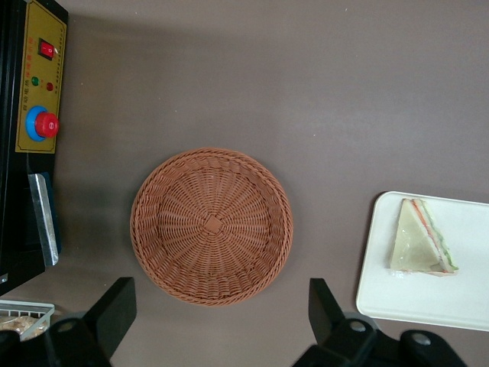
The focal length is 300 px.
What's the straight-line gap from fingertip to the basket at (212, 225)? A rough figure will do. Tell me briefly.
About 41 centimetres from the basket.

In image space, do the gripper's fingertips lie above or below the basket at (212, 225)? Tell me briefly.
In the image, the gripper's fingertips are below the basket at (212, 225).

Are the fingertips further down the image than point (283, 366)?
No.

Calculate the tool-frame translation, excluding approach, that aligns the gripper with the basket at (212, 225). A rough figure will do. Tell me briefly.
You'd move 5 centimetres to the left and 9 centimetres down.

